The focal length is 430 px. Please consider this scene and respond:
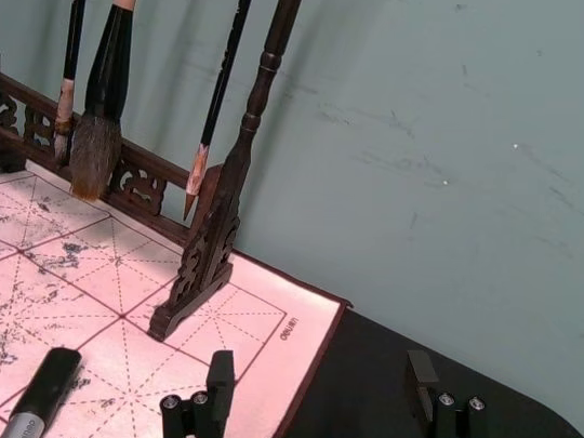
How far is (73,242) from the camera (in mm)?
367

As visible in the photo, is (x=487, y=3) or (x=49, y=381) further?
(x=487, y=3)

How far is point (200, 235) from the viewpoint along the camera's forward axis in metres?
0.300

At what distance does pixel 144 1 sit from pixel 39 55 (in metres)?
0.141

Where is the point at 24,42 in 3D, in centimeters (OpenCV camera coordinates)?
(-28.0, -18.4, 45.1)

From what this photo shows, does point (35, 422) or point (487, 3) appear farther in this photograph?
point (487, 3)

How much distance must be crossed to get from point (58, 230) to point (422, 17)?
0.352m

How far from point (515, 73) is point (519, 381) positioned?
0.944 feet

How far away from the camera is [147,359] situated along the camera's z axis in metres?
0.288

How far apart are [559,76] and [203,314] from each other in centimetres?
33.5

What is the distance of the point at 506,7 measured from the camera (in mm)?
320

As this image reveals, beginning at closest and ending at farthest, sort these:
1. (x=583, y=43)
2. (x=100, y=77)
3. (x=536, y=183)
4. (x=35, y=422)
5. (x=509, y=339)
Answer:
(x=35, y=422)
(x=100, y=77)
(x=583, y=43)
(x=536, y=183)
(x=509, y=339)

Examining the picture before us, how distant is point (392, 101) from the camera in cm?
36.4

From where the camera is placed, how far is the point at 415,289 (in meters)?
0.407

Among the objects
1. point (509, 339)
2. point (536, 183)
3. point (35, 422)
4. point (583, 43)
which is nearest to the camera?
point (35, 422)

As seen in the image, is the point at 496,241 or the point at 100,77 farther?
the point at 496,241

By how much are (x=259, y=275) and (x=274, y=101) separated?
16.6 centimetres

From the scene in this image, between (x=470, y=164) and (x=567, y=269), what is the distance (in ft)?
0.414

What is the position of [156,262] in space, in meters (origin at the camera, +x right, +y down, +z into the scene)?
(-0.121, 0.039, 0.382)

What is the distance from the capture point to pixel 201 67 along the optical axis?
0.402m

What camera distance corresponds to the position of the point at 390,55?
353 mm

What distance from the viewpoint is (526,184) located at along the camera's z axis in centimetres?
35.3

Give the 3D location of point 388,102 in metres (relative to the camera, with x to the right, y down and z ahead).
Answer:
(0.083, -0.100, 0.365)
